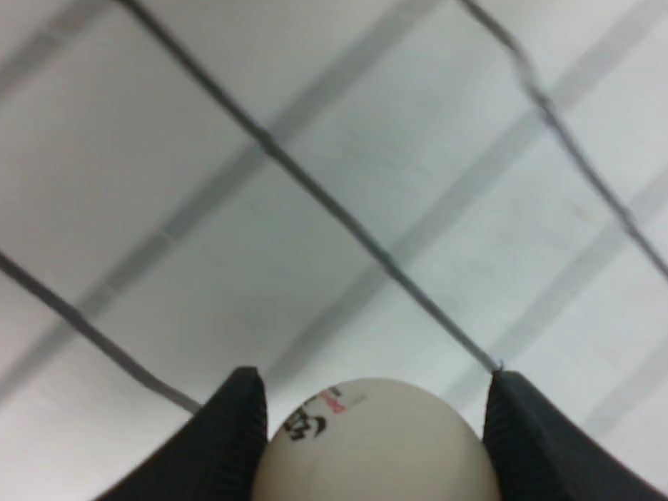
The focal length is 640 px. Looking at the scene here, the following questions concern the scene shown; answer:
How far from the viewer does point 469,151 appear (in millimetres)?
163

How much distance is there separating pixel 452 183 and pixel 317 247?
0.038 metres

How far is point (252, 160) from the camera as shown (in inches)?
5.92

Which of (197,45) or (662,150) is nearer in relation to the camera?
(197,45)

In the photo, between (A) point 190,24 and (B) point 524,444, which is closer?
(B) point 524,444

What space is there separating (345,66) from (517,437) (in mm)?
95

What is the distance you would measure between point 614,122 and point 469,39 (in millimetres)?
48

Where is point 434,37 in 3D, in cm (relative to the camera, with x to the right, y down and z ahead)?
(2.4, -5.2, 15.7)

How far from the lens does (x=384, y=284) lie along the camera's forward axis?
0.162 metres

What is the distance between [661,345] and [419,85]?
0.106 meters

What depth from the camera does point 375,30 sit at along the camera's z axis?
0.153 m

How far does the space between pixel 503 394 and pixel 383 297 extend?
6.1 cm

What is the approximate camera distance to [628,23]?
16.9 centimetres

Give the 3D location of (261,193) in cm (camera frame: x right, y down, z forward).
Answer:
(-1.7, -1.3, 15.2)

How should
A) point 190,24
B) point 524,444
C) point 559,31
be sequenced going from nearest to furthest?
1. point 524,444
2. point 190,24
3. point 559,31

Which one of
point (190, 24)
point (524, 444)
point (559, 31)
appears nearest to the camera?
point (524, 444)

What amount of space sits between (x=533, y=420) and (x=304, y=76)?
9.4 cm

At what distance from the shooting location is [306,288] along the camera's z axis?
157mm

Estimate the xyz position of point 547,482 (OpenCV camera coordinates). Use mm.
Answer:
(28, 30, 83)

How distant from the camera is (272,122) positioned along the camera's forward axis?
150 mm

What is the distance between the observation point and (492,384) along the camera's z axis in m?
0.111

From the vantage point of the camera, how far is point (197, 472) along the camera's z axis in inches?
3.19
